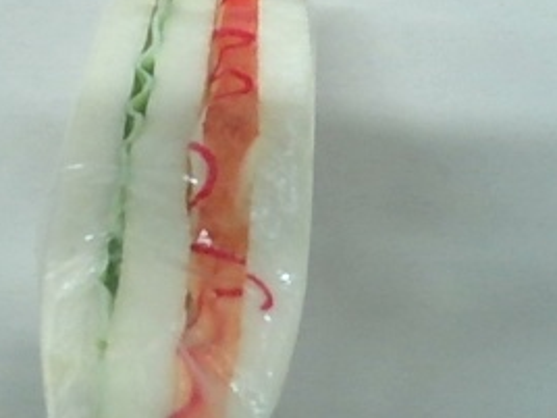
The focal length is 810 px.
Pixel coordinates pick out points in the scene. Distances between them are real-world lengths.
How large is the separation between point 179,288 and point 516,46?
0.17 meters

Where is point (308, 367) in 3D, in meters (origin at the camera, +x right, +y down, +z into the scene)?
(0.010, 0.055, 0.284)

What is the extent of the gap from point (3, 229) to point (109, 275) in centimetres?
14.8

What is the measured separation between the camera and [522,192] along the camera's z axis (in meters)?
0.27

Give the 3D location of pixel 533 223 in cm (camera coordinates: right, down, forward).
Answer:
(8.4, 0.5, 27.4)

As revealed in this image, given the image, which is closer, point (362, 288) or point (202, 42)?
point (202, 42)

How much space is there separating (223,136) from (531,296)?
170mm

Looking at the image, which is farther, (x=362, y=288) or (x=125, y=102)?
(x=362, y=288)

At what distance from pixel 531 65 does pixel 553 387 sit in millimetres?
115

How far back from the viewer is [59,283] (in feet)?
0.42

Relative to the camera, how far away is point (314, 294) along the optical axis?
0.906 ft

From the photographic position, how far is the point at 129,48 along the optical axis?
0.16 meters

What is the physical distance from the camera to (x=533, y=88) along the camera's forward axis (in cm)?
26.1

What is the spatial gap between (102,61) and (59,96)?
9.7cm

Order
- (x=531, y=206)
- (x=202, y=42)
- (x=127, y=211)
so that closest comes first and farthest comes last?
1. (x=127, y=211)
2. (x=202, y=42)
3. (x=531, y=206)

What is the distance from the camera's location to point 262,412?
12.9 cm

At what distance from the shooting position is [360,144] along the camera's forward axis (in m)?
0.26

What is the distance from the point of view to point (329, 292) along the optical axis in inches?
10.87

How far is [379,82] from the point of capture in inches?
10.11

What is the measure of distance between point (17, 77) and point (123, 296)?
14.6 centimetres

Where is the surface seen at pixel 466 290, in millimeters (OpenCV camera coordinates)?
(63, 28, 279)

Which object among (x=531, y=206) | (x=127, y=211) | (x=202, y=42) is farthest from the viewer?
(x=531, y=206)

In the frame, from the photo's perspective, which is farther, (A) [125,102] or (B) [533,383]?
(B) [533,383]
